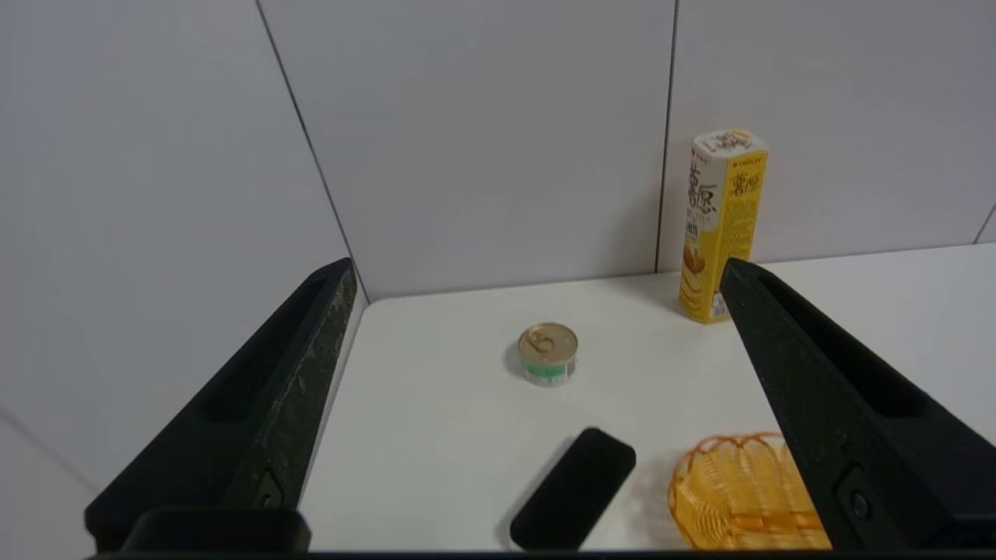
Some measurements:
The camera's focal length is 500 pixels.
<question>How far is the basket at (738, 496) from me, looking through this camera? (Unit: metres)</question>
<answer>0.395 metres or so.</answer>
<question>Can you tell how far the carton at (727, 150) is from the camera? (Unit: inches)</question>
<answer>18.4 inches, roughly.</answer>
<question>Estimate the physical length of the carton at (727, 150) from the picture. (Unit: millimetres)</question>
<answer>217 millimetres end to end.</answer>
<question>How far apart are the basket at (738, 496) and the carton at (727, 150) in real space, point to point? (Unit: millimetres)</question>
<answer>It's about 303 millimetres.</answer>
